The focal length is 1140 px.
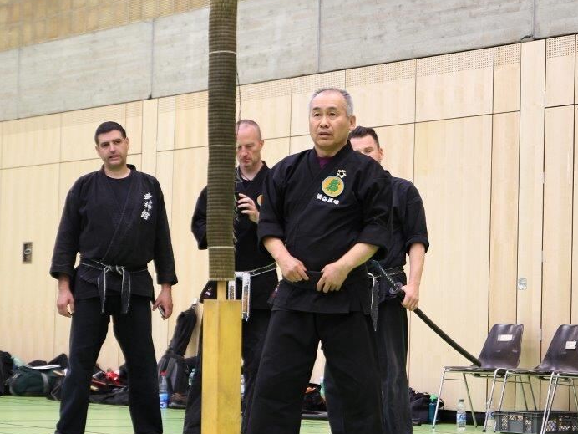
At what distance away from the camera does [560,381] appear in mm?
9506

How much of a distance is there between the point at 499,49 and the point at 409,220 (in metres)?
4.31

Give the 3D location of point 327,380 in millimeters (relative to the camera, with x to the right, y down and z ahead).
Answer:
(213, 914, 6395)

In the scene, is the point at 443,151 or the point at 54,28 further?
the point at 54,28

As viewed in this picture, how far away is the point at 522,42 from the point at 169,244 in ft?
14.4

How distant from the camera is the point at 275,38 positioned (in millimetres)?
12203

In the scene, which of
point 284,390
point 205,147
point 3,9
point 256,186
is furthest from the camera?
point 3,9

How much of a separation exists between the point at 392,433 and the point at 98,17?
9.12 m

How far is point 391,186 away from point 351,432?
1.06 m

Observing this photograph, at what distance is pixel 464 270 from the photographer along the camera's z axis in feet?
34.1

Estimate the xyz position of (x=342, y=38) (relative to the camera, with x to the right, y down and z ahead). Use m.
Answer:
(0.54, -1.80, 11.56)

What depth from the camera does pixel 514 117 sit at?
10137 mm

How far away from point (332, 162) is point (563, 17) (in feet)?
18.2

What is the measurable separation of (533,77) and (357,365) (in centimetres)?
581

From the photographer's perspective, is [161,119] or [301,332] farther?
[161,119]

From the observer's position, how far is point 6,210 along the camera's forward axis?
15.1 metres

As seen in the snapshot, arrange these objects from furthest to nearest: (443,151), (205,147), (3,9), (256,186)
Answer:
1. (3,9)
2. (205,147)
3. (443,151)
4. (256,186)

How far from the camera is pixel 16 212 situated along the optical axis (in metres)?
15.0

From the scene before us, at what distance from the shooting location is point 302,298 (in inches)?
189

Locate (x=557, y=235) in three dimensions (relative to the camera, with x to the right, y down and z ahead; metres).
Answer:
(2.31, 0.16, 9.72)

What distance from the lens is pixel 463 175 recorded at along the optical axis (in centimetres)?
1047

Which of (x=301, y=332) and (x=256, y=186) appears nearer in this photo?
(x=301, y=332)

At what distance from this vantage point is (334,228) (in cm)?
487
